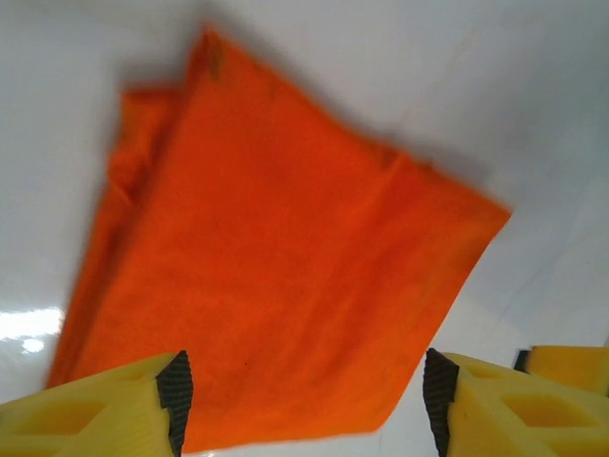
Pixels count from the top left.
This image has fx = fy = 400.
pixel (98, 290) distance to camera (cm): 17.4
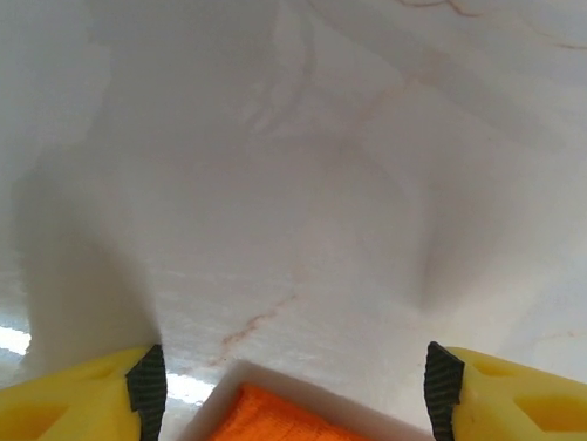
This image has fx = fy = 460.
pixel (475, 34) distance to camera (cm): 8.1
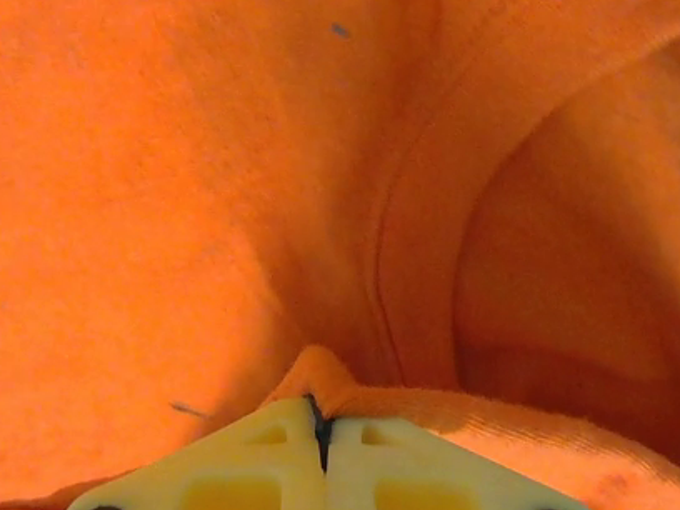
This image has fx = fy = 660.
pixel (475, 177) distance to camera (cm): 13.6
